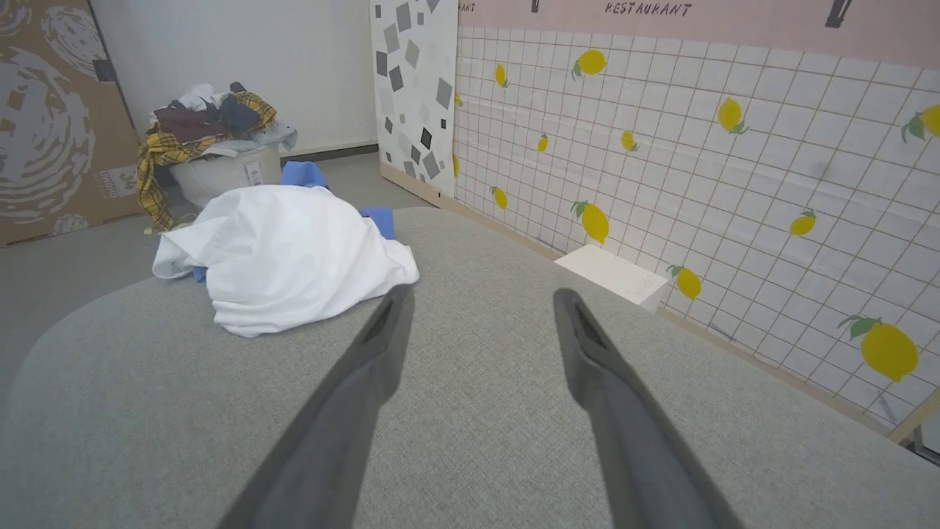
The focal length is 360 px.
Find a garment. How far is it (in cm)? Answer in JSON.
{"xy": [294, 250], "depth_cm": 32.7}
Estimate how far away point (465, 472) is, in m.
0.22
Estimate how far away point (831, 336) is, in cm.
63.9
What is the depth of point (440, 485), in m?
0.21
